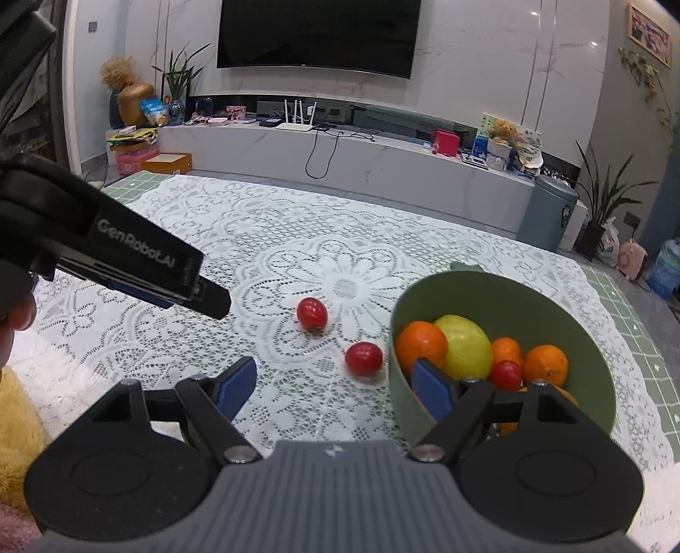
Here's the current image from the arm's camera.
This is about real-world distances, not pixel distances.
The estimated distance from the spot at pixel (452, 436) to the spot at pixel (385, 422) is 19.0 cm.
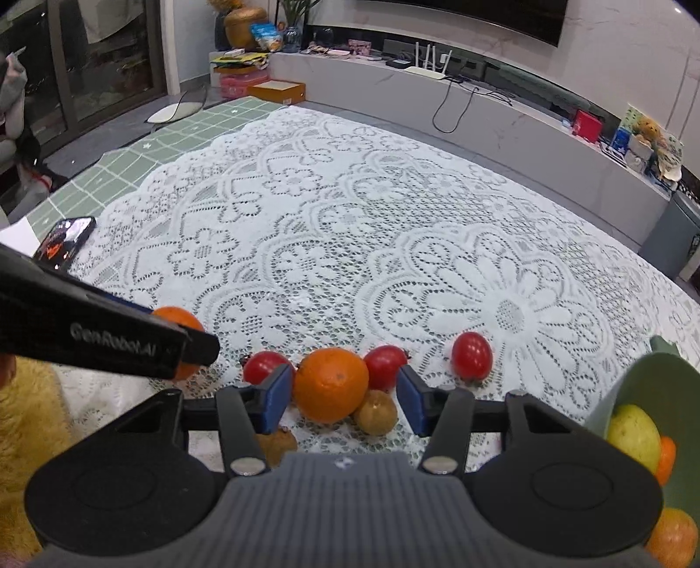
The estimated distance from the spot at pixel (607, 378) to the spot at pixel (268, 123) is 57.4 cm.
